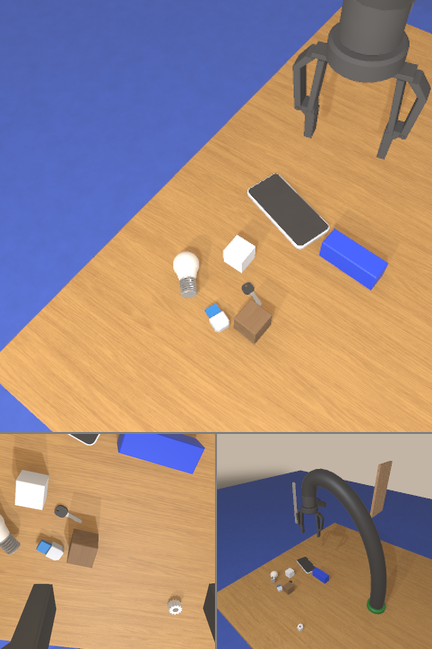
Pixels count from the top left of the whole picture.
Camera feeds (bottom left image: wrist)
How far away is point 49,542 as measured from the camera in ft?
1.56

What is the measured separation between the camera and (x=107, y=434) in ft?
1.24

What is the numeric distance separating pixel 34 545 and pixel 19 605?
14.9 cm

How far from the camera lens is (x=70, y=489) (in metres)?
0.42

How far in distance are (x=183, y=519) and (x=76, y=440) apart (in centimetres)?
20.3

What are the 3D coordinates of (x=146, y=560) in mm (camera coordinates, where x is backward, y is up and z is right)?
(-500, -33, 67)

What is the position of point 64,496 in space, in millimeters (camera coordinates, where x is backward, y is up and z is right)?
(-428, 67, -63)

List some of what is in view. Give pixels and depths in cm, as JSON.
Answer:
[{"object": "cube", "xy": [31, 489], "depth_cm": 38.2}, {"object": "gear", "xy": [174, 607], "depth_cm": 54.6}, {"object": "plug", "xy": [50, 550], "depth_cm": 46.7}, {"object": "block", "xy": [163, 449], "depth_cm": 34.6}, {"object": "key", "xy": [65, 513], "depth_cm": 44.1}]

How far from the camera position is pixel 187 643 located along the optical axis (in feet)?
2.10

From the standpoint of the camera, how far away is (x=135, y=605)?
0.56 m

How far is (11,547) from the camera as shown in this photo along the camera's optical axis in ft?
1.46

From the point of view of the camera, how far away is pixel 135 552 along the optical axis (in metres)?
0.49

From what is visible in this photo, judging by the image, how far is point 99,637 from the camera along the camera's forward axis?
620 millimetres

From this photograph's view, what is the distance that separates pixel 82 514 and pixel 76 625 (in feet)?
0.86

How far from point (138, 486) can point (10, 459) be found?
182 mm
